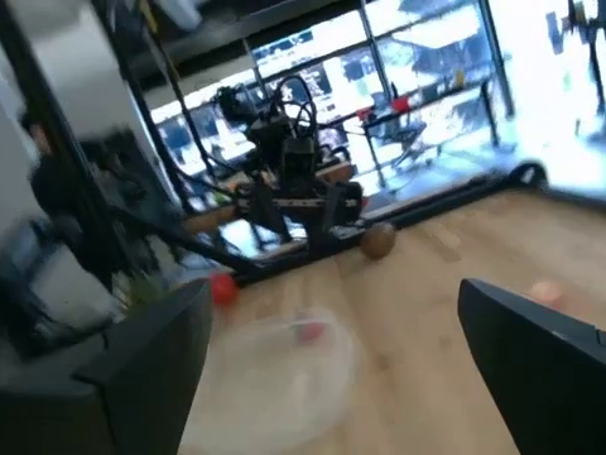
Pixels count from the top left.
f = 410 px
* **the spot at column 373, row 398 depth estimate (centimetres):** 37
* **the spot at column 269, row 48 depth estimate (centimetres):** 419
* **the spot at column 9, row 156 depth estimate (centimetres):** 320
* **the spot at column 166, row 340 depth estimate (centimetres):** 8
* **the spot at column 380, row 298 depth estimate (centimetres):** 54
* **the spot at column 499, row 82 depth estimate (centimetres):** 416
